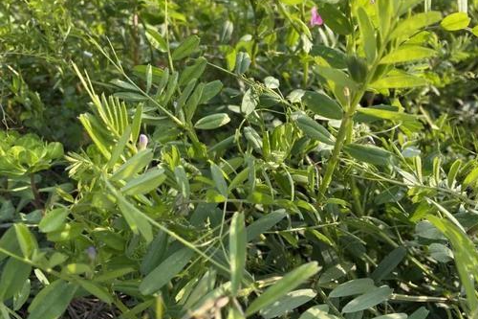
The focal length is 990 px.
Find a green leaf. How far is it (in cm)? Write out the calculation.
Pixel: (464, 258)
Endpoints: (445, 217), (477, 306)
Apparent span = sqrt((477 - 445)**2 + (306 - 217)**2) = 95 px
Physical span ~ 3.1 cm
Distance from the camera = focal length * physical span / apparent span = 990 * 3.1 / 95 = 32.3 cm
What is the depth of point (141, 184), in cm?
31.7
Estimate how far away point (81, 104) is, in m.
0.490
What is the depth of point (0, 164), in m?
0.366
